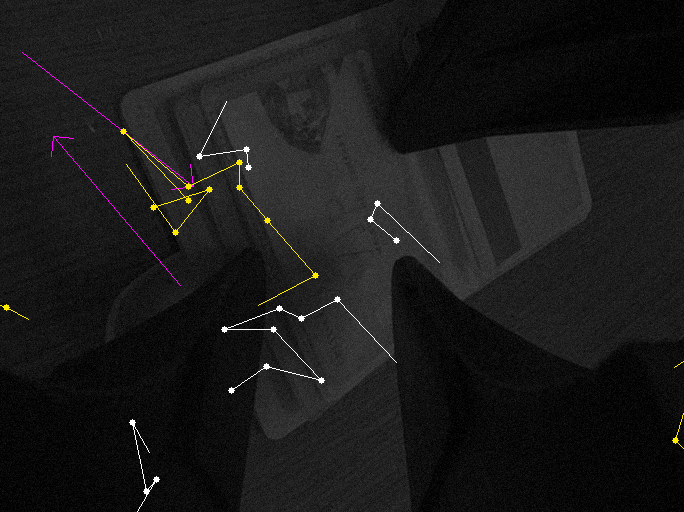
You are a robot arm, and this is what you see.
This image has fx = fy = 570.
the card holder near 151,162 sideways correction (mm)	42 to the left
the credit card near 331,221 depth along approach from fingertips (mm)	18
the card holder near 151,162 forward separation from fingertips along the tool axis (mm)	14
